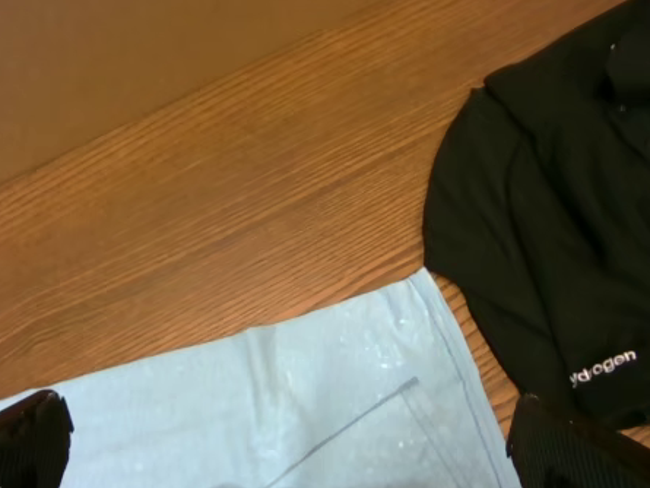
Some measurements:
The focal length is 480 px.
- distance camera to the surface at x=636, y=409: 30 centimetres.
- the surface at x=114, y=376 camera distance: 35 centimetres.
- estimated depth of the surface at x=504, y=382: 34 centimetres.
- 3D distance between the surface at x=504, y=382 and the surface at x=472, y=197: 14 centimetres.
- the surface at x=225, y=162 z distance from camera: 43 centimetres.
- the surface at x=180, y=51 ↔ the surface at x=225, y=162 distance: 11 centimetres.
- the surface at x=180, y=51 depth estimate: 43 centimetres.
